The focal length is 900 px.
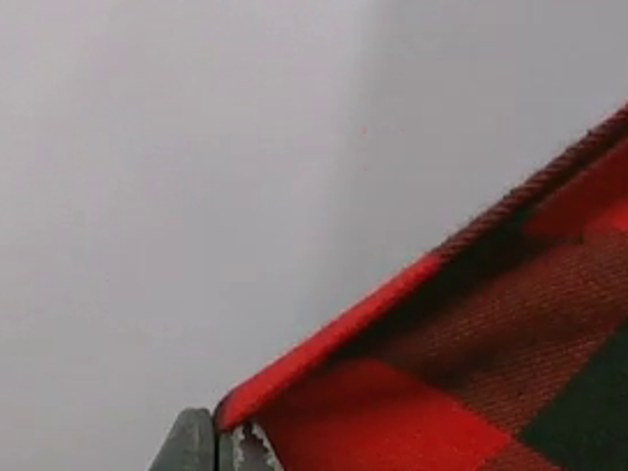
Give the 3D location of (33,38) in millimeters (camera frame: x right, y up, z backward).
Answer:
(-191, 134, -607)

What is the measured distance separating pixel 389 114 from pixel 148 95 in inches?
8.78

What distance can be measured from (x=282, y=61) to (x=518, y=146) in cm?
27.2

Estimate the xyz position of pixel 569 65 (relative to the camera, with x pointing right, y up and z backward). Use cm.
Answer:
(23.9, 15.9, -89.4)

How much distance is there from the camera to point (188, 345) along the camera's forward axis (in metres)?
0.717

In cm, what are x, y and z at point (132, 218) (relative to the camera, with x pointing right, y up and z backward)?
(-13.7, 1.4, -67.2)

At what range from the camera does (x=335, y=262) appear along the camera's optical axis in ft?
2.572

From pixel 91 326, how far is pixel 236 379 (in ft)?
0.465

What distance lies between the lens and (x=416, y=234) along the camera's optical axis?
2.717 ft

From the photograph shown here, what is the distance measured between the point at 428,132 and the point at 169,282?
273mm

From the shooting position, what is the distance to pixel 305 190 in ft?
2.477

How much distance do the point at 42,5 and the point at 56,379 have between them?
269mm

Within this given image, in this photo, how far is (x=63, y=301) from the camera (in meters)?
0.653

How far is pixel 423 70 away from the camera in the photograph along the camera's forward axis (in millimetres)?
800

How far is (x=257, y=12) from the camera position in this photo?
70.1 cm

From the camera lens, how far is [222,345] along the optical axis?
0.735 m

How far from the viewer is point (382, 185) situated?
79.8cm

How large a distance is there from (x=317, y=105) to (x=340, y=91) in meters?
0.025
